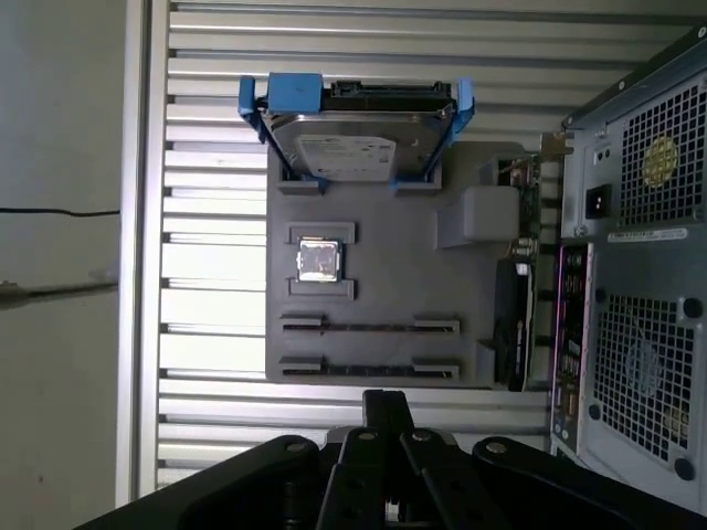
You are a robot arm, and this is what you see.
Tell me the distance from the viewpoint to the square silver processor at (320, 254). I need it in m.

I'd say 0.355 m.

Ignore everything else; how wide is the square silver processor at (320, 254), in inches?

I'd put it at 1.4 in.

